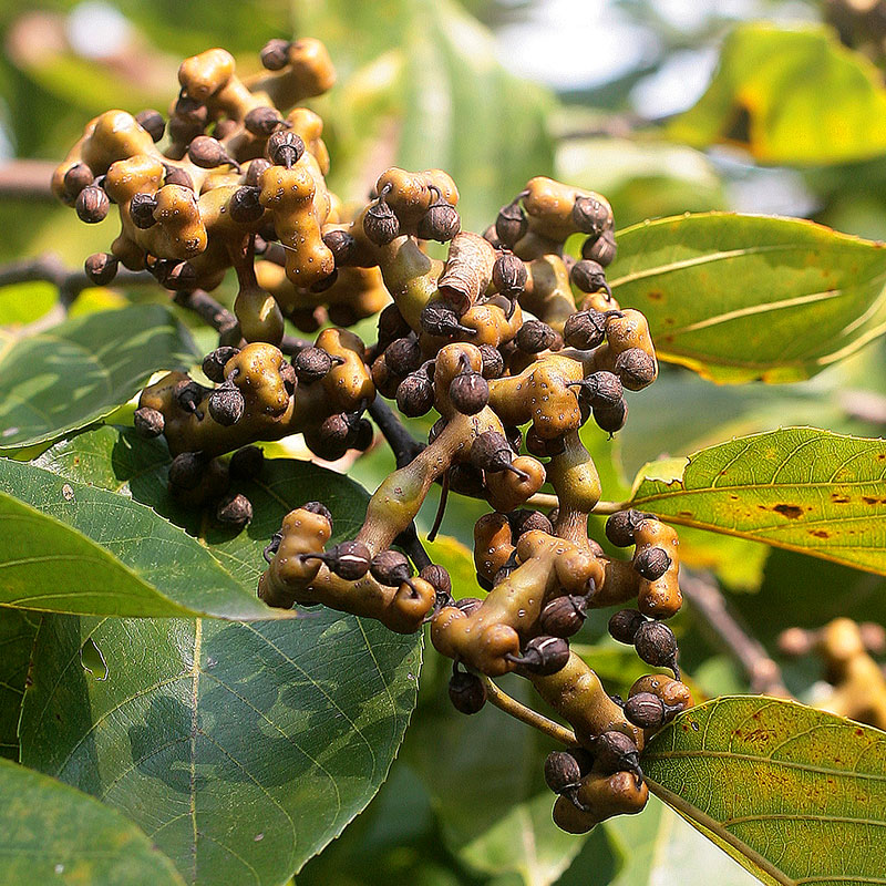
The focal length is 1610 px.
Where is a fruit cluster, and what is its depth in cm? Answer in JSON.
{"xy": [424, 356], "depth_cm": 28.3}
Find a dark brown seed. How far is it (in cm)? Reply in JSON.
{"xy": [543, 656], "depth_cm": 24.9}
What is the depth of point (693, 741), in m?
0.278
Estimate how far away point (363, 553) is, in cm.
25.2
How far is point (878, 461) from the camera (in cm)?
29.2
